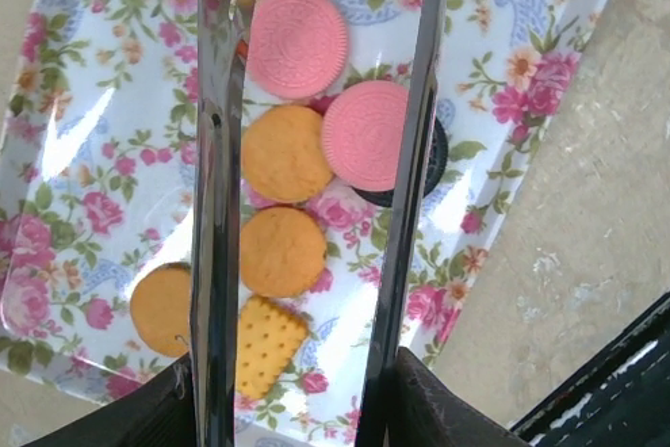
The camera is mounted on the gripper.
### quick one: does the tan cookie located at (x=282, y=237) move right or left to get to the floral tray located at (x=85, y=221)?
Left.

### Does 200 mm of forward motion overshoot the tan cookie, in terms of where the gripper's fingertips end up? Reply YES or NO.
YES.

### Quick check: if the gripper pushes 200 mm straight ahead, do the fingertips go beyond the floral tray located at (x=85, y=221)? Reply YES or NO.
YES.

